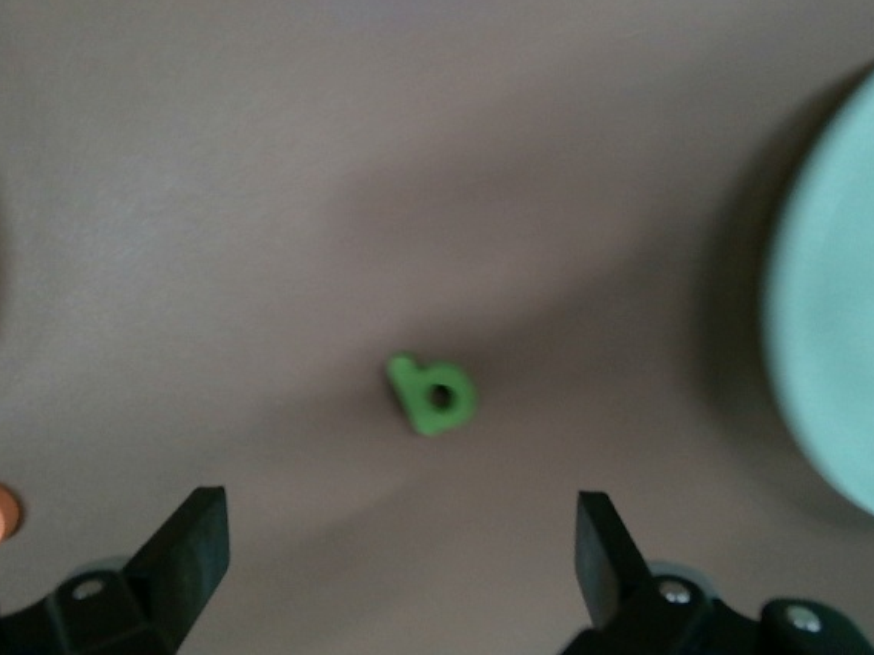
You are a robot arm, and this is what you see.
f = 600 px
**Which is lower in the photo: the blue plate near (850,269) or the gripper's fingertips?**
In the photo, the gripper's fingertips appear lower than the blue plate near (850,269).

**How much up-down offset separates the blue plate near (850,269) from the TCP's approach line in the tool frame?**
Should be 2.4in up.

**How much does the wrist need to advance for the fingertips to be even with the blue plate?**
2.3in in the pointing direction.

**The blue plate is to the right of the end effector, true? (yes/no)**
yes

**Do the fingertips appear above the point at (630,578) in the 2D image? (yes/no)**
Yes.

